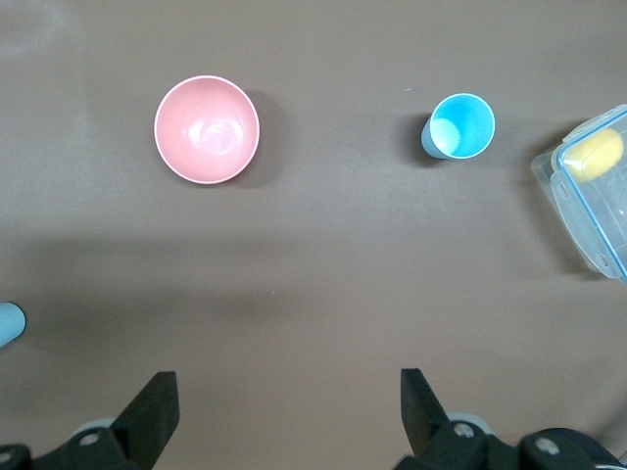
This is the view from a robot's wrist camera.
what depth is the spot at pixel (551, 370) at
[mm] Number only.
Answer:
550
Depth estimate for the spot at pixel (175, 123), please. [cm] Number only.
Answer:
49.7
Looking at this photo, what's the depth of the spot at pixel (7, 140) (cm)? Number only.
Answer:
53.4
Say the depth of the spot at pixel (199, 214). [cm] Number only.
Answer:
53.8
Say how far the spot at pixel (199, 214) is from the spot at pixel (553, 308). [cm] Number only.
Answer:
52.5
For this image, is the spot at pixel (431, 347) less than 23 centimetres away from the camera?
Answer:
No
